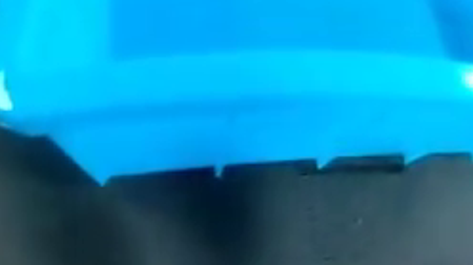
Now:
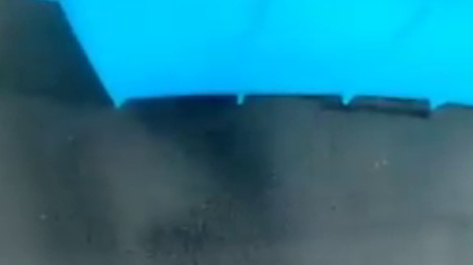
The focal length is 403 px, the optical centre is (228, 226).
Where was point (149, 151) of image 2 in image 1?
[137, 226]
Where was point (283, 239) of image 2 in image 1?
out of view
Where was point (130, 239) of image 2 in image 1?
out of view
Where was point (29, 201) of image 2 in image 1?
out of view
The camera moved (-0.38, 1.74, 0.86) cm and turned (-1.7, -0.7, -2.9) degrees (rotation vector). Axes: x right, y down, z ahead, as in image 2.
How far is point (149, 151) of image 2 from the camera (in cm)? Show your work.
In image 1: (137, 226)
Lens distortion: small
Without the rotation = (137, 226) rotated by (1.7, 0.7, 2.9) degrees = (143, 210)
Shift in y = 210 - 151 = 59 px
Pixels from centre = 210 - 226 = -16 px
Depth = (focal length * move down - pixels from centre * move ahead) / shift = (403 * 1.74 - (-16) * 0.86) / 59 = (701.22 - (-13.76)) / 59 = 714.98 / 59 = 12.1 cm
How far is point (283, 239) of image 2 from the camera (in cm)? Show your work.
In image 1: out of view, so can't triangulate
Depth: about 11.7 cm
